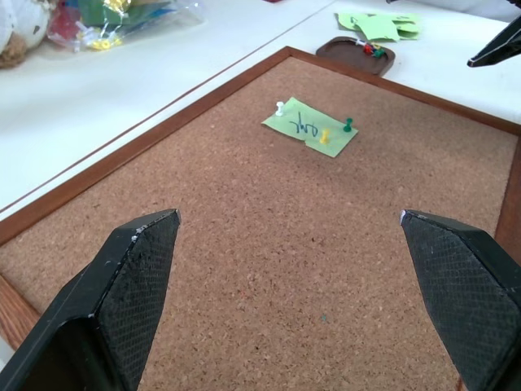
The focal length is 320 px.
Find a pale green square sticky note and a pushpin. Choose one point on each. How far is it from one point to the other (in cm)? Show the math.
Pale green square sticky note: pixel (301, 122), depth ≈ 30.7 cm
Pushpin: pixel (279, 113), depth ≈ 31.4 cm
Offset across the image ≈ 2.3 cm
Depth offset = 31.4 − 30.7 = 0.7 cm
Straight-line distance = √(offset across the image² + depth offset²) = √(2.3² + 0.7²) = 2.4 cm
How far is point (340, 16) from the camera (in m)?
0.501
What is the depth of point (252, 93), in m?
0.341
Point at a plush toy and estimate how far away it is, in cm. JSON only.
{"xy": [24, 18], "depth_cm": 31.3}
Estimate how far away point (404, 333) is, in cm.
17.6
